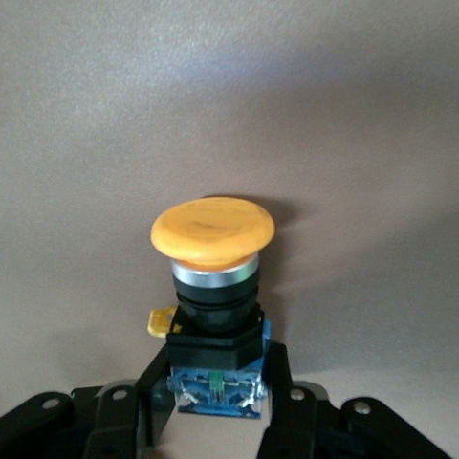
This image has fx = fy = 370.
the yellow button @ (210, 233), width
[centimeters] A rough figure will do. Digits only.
4
